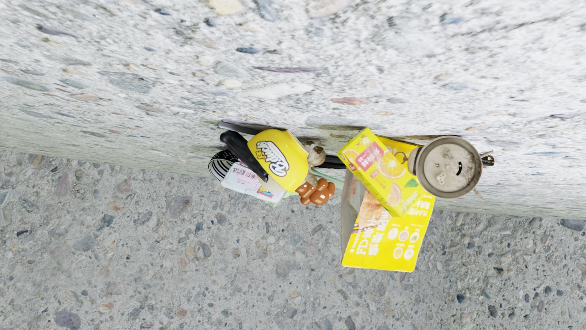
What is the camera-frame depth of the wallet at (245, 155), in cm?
75.5
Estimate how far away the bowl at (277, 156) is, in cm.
72.6
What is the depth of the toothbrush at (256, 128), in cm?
76.3
